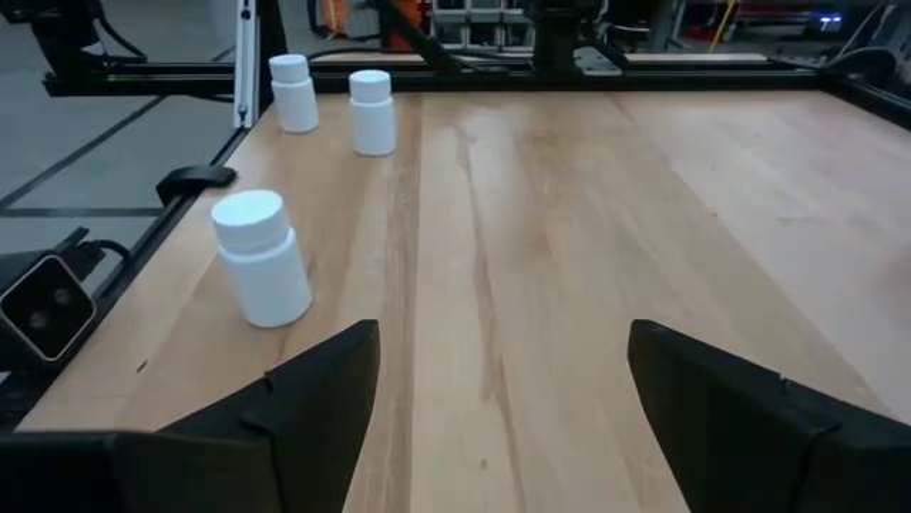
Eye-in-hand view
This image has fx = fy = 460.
From the fingertips, how far forward (along the gripper axis) is the cap at (367,83) (centimetres)? A rough figure will do. Don't use digits.
=> thirty-four centimetres
remaining fingertip advance to the bottle at (254,232) (centimetres)? A rough figure will do. Don't use digits.
=> twelve centimetres
Does the bottle at (254,232) appear on the right-hand side relative to the gripper?
=> no
Relative to my gripper, is the cap at (367,83) on the left or the right?
=> left
How much should the hand move up or down, in its own frame, to line up with the cap at (367,83) (centimetres)? A rough figure will do. Don't use digits.
=> up six centimetres
